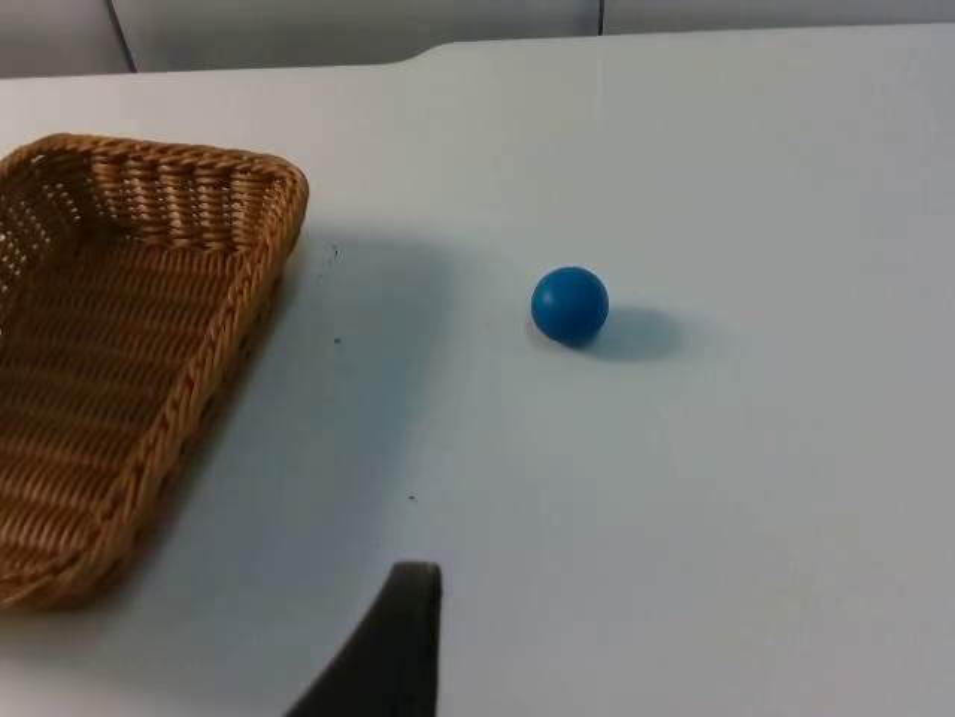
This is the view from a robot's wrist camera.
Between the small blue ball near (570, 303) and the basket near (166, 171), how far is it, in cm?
~26.1 centimeters
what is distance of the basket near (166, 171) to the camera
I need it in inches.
~21.9 inches
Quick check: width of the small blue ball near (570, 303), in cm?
~4.4 centimeters
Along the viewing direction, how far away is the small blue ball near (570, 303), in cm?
~50.7 centimeters
